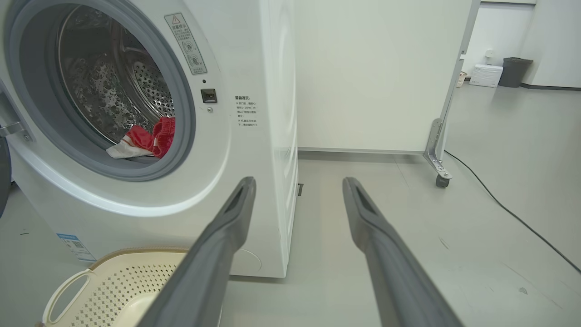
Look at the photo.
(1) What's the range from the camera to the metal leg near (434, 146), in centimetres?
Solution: Estimated at 94.1 centimetres.
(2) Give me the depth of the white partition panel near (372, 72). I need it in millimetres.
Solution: Maybe 830 millimetres.
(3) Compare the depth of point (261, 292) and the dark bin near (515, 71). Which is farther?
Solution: The dark bin near (515, 71) lies farther out.
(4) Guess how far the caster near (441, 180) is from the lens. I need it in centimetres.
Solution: Looks like 85.4 centimetres.
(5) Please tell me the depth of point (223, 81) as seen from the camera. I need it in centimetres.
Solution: 30.5 centimetres from the camera.
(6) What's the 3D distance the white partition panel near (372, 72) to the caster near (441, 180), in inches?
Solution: Straight line: 19.5 inches.
